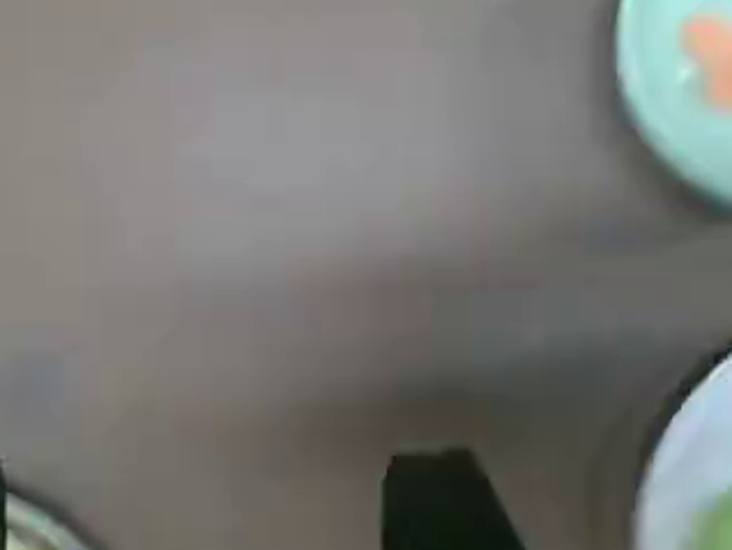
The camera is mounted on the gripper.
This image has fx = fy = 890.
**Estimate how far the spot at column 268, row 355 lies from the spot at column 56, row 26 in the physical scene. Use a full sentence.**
Going straight from the spot at column 56, row 26 to the spot at column 268, row 355 covers 16.7 centimeters.

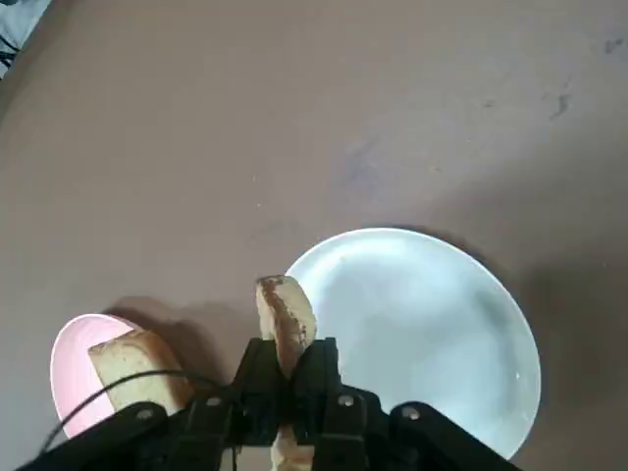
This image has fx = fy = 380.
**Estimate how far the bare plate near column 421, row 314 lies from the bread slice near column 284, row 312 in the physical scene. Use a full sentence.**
Going straight from the bread slice near column 284, row 312 to the bare plate near column 421, row 314 covers 14.7 centimeters.

